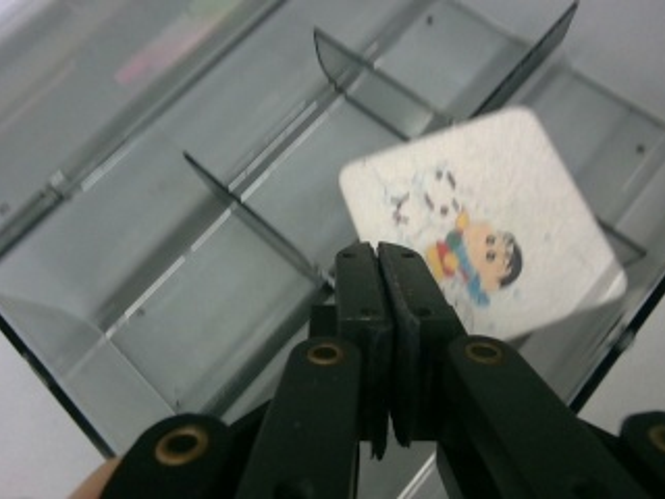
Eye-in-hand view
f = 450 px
- Along the viewing direction, how far away is point <468, 30>, in inches? Use a full sentence.
- Relative to the camera, point <468, 30> sits at a depth of 7.0 in.
- So how far is point <468, 30> from the white square card at pixel <491, 223>, in inches? Use a full sentence.
- Measured in 3D, the distance from point <468, 30> to the white square card at pixel <491, 223> is 4.0 in.
- Report the depth value at point <373, 32>. (Unit: inches) Use a full sentence.
- Seen from the camera, point <373, 32> lies at a depth of 7.1 in.
